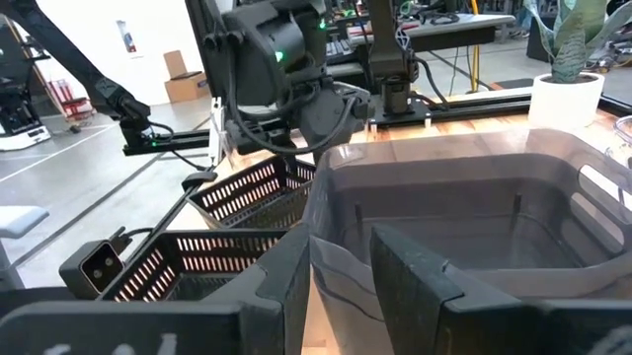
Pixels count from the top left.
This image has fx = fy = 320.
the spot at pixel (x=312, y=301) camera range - 29.9 cm
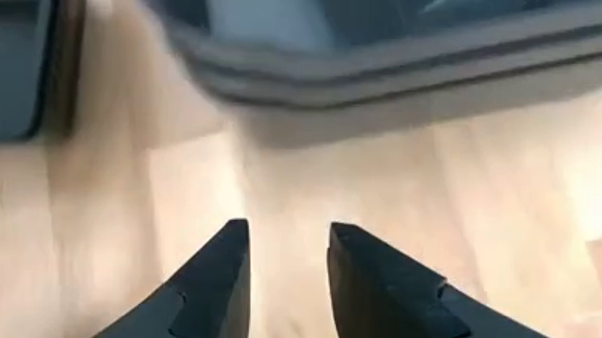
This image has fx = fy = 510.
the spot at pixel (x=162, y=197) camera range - 23.0 cm
